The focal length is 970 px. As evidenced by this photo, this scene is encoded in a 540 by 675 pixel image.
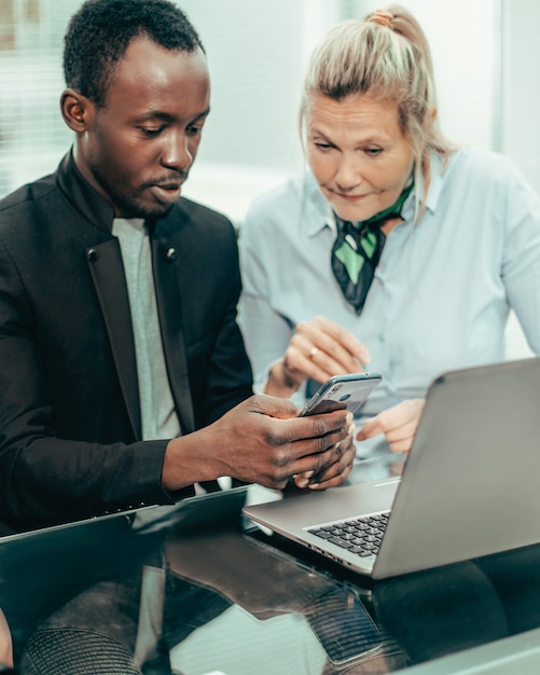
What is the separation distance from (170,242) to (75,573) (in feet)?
2.67

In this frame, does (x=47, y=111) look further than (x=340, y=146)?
Yes

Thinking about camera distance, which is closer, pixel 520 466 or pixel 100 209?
pixel 520 466

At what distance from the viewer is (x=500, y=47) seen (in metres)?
2.89

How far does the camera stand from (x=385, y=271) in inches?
75.8

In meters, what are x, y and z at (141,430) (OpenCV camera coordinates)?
(-0.22, 0.16, 1.64)

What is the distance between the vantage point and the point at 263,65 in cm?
279

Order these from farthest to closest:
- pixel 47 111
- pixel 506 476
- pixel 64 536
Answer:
pixel 47 111, pixel 64 536, pixel 506 476

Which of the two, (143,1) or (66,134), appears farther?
(66,134)

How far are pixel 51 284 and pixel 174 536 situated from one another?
55 cm

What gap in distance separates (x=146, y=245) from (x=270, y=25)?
130 centimetres

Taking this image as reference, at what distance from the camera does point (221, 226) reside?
1.86 metres

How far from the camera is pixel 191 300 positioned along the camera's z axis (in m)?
1.76

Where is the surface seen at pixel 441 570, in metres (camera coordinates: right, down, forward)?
(0.18, 0.25, 1.04)

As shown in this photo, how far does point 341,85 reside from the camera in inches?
67.9

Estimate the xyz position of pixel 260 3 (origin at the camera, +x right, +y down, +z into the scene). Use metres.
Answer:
(-0.03, -0.94, 2.74)

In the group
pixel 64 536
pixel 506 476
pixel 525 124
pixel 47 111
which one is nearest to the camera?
pixel 506 476

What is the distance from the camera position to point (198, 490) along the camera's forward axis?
1.77 m

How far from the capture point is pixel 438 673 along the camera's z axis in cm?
82

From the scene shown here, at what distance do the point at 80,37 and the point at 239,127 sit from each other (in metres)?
1.26

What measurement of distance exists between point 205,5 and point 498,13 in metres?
0.88

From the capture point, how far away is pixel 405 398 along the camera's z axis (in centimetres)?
191

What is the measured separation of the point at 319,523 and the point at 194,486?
1.61 ft
